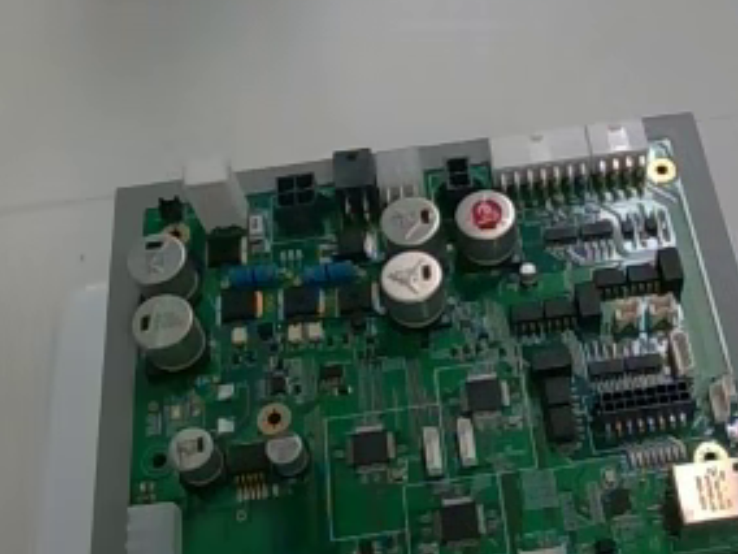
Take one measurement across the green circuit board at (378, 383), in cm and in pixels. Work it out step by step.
True span ≈ 17.0 cm
Opposite edges: (133, 412), (724, 343)
Span in pixels = √((724 - 133)² + (412 - 343)²) = 595 px
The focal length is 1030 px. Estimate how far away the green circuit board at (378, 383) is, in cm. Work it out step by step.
Distance from the camera = focal length · true span / span in pixels = 1030 · 17.0 / 595 = 29.4 cm
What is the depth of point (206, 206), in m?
0.311
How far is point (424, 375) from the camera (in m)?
0.293
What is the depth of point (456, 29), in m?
0.565
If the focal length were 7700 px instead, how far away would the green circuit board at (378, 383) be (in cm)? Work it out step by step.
Distance from the camera = focal length · true span / span in pixels = 7700 · 17.0 / 595 = 220.0 cm
